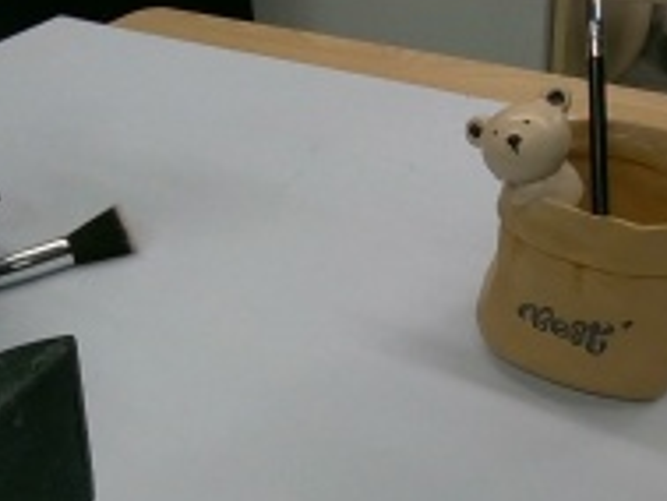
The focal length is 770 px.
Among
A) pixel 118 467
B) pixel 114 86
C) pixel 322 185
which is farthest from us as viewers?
pixel 114 86

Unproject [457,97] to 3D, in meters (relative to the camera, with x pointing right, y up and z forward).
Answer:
(0.078, 0.095, 0.487)

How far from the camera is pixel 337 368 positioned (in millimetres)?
297

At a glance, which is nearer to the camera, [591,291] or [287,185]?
[591,291]

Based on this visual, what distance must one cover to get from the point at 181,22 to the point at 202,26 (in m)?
0.024

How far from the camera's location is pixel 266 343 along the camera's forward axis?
314 millimetres

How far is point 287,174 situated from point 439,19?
1.321m

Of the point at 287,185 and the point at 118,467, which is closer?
the point at 118,467

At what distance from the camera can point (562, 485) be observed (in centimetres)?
24.1

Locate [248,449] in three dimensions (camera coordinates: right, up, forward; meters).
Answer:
(-0.030, -0.071, 0.268)

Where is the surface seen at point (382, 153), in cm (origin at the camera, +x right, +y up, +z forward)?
(2.8, 5.4, 43.6)

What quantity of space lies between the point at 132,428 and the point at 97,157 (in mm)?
233

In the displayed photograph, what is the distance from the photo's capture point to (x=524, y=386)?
279mm

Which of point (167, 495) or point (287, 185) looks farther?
point (287, 185)

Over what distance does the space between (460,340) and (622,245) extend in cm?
9.1

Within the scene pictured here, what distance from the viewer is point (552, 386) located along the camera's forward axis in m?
0.278

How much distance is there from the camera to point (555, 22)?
151.9 cm

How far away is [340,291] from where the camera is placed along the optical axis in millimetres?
338

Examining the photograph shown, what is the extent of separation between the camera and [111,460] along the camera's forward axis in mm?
272

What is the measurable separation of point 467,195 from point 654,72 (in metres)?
1.720

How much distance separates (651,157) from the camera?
0.906 feet

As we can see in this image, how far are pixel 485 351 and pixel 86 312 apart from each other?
176 mm

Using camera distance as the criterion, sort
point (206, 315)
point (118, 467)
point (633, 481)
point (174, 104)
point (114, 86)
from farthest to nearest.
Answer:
point (114, 86) → point (174, 104) → point (206, 315) → point (118, 467) → point (633, 481)
